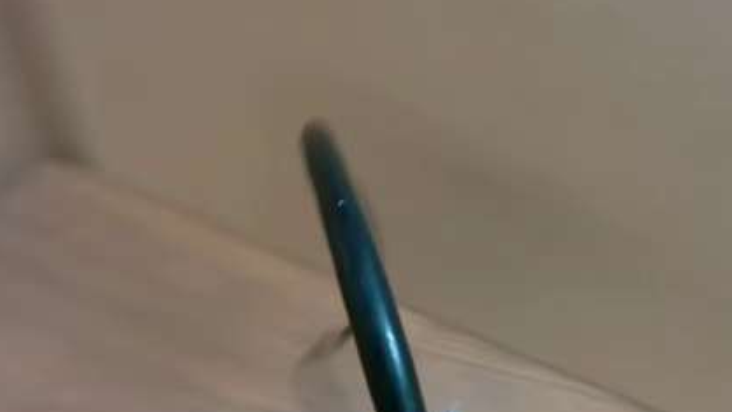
Input: How far from the camera would you say pixel x=53, y=97 is, in m? Round it. Leave out the unit.
Output: 0.70
Input: distance camera pixel x=109, y=374
Report lengths in m. Round it. Leave out the unit.
Output: 0.59
Input: what is distance between pixel x=673, y=213 and pixel x=309, y=46
Report lengths in m. Round it. Leave out the unit.
Output: 0.33
Input: Pick the nearer of pixel x=309, y=46 and pixel x=86, y=172.
Output: pixel x=309, y=46
Input: What is the depth value of pixel x=93, y=276, in m? Round it. Leave out the unit.
Output: 0.66
Input: Depth of pixel x=540, y=177 from the viewer, in m? Round it. Leave out the unit.
Output: 0.48
Input: What's the distance from my viewpoint to pixel x=673, y=213, in m? Round it. Leave out the unit.
Output: 0.44
